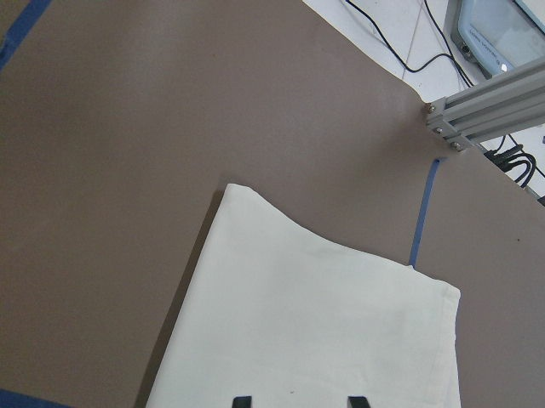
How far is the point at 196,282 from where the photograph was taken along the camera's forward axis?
29.8 centimetres

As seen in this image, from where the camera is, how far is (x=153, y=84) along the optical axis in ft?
1.005

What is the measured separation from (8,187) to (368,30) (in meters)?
0.533

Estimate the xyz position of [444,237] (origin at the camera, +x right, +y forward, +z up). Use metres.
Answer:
(0.198, 0.457, -0.036)

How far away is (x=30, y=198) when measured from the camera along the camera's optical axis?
9.95 inches

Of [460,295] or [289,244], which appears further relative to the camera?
[460,295]

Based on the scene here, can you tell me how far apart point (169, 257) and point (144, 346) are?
0.206 ft

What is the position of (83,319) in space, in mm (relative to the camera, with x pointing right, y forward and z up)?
(-123, 257, -73)

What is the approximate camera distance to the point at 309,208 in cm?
36.5

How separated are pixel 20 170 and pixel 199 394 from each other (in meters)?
0.196

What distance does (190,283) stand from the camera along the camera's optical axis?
0.970ft

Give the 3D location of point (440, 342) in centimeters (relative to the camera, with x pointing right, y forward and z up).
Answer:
(18.1, 42.7, -14.7)

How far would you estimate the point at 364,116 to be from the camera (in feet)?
1.373

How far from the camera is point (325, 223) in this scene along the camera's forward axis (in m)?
0.372

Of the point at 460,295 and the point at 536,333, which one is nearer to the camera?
the point at 460,295

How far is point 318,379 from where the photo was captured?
0.340 m

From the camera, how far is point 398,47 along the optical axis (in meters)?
0.630

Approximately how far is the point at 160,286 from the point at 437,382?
312 millimetres

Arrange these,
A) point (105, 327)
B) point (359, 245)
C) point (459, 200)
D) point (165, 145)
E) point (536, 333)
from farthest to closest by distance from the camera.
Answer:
point (536, 333), point (459, 200), point (359, 245), point (165, 145), point (105, 327)

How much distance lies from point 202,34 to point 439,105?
276mm

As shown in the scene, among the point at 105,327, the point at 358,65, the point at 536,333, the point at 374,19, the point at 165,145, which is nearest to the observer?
the point at 105,327

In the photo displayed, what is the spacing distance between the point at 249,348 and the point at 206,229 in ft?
0.327

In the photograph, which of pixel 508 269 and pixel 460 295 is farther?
pixel 508 269
